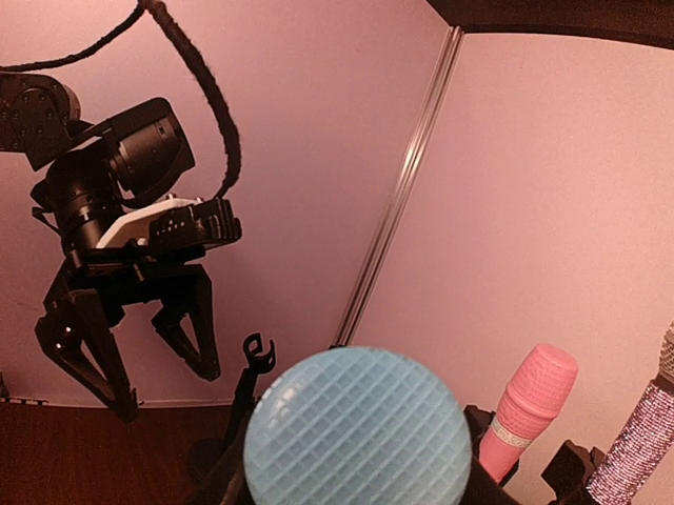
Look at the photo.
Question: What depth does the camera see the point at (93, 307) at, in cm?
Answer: 16.2 centimetres.

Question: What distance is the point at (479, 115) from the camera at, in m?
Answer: 0.679 metres.

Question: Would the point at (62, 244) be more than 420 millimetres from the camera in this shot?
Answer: No.

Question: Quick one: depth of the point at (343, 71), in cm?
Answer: 60.6 centimetres.

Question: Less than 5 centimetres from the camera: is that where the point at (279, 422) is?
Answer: No.

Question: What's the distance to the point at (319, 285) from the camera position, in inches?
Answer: 29.7 inches.

